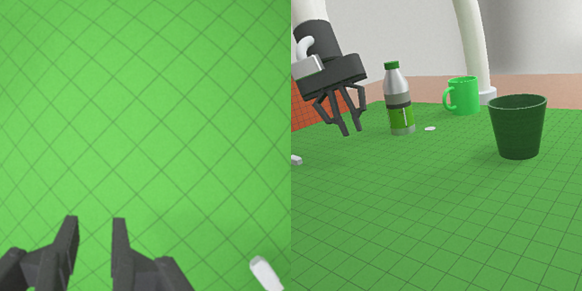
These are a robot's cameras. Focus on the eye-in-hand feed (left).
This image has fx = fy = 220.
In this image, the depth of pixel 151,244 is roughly 0.160 metres.
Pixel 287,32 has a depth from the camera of 0.153 metres.
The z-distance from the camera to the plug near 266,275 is 0.138 metres.
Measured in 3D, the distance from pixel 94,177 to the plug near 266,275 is 0.161 metres.
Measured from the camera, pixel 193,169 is 0.158 metres away.
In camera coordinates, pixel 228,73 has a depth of 0.157 metres.
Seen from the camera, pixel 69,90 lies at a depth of 0.167 metres.
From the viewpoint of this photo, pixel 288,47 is 0.153 metres away.
